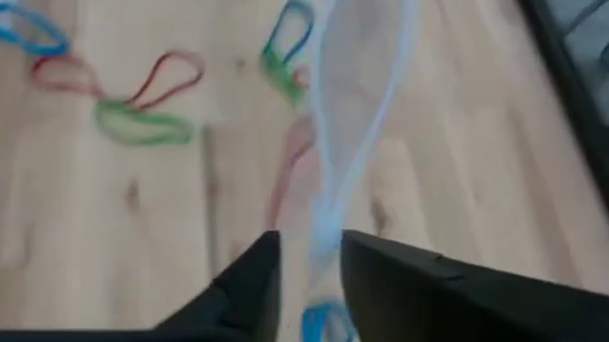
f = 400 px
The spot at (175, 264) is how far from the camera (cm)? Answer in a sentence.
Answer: The camera is separated from the spot at (175, 264) by 27.1 cm.
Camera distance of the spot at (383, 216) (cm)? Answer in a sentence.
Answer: The scene depth at the spot at (383, 216) is 32.8 cm.
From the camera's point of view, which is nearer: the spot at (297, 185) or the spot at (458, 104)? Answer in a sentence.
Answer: Of the spot at (297, 185) and the spot at (458, 104), the one in front from the camera's view is the spot at (297, 185).
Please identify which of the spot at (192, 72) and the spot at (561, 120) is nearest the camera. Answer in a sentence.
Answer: In this photo, of the spot at (192, 72) and the spot at (561, 120), the one closer to the camera is the spot at (192, 72).
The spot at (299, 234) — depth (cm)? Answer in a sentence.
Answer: Measured from the camera, the spot at (299, 234) is 30.3 cm away.
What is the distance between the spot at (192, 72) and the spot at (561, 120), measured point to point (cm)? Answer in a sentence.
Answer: The actual distance between the spot at (192, 72) and the spot at (561, 120) is close to 36.1 cm.
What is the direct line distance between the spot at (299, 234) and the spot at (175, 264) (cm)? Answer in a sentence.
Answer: The distance of the spot at (299, 234) from the spot at (175, 264) is about 9.3 cm.
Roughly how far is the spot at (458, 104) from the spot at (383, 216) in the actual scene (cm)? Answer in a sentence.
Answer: The segment joining the spot at (458, 104) and the spot at (383, 216) has a length of 14.3 cm.
